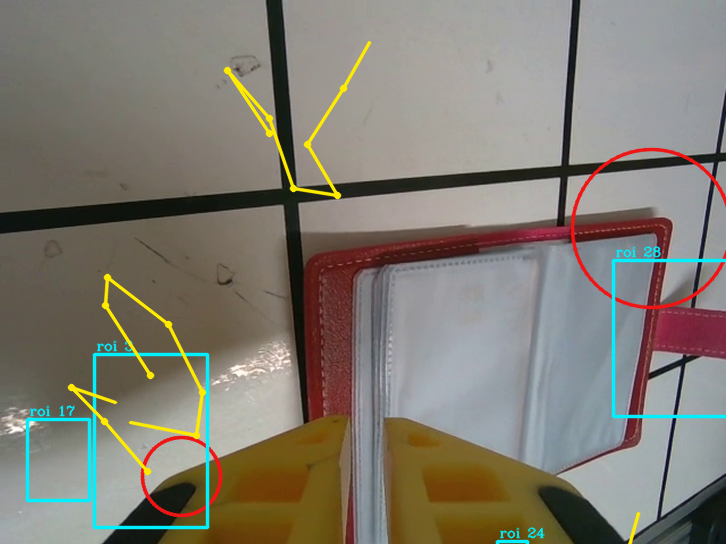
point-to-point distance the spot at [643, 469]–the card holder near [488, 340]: 0.161 m
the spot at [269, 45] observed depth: 0.102 m
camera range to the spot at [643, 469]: 0.231 m
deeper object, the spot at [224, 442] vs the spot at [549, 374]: The spot at [549, 374]
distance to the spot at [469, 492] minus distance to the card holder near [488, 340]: -0.070 m
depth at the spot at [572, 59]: 0.146 m
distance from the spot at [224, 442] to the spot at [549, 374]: 0.114 m
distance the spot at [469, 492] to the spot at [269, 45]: 0.100 m
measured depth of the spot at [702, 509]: 0.276 m
